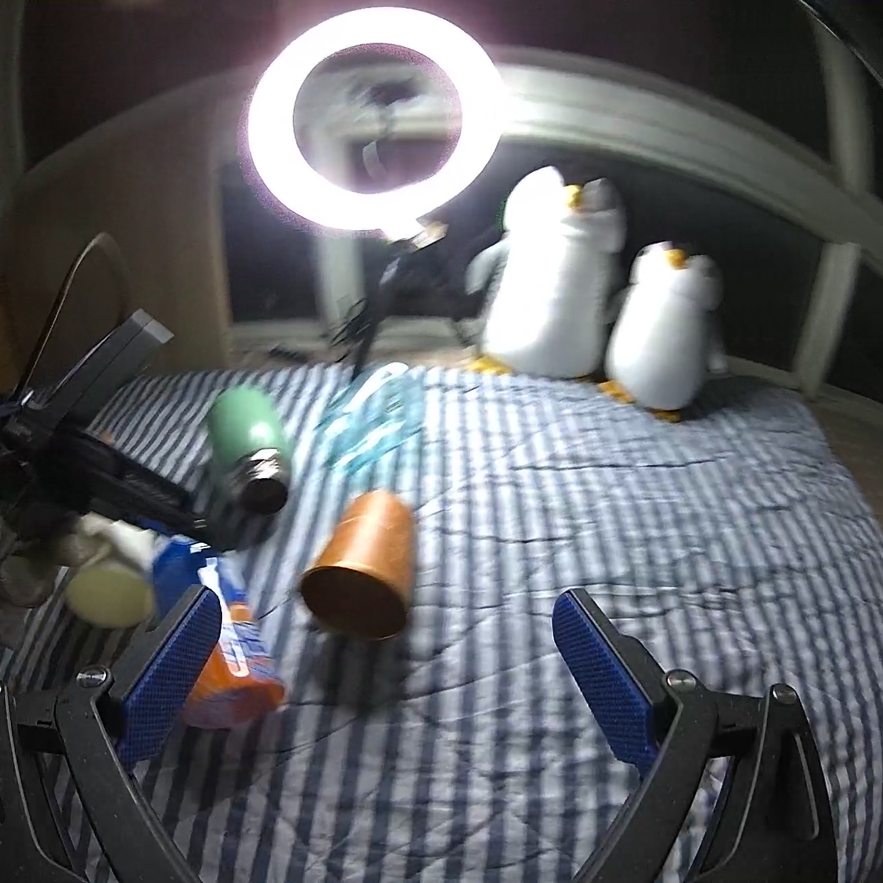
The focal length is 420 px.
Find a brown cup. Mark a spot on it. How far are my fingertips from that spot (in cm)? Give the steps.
Where the fingertips would meet: pixel (388, 585), depth ≈ 12.9 cm
Brown cup: pixel (358, 587), depth ≈ 27.4 cm
Forward = object depth - fingertip depth = 27.4 - 12.9 = 14.5 cm
Right of the fingertips ≈ -1.9 cm
Down from the fingertips ≈ 4.2 cm
Distance = √(forward² + right² + down²) = √(14.5² + (-1.9)² + 4.2²) = 15.2 cm
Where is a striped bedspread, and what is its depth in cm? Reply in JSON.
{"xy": [449, 749], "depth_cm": 21.1}
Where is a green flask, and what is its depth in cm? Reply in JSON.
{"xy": [248, 439], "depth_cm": 34.1}
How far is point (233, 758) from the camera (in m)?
0.207
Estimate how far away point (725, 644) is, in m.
0.221
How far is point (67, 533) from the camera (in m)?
0.179
